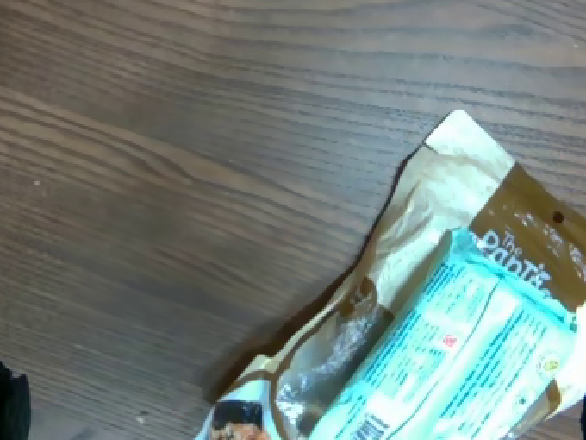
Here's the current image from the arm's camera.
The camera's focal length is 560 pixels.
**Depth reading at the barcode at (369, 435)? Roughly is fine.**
10 inches

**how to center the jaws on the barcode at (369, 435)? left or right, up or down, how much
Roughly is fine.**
right: 2 inches / down: 5 inches

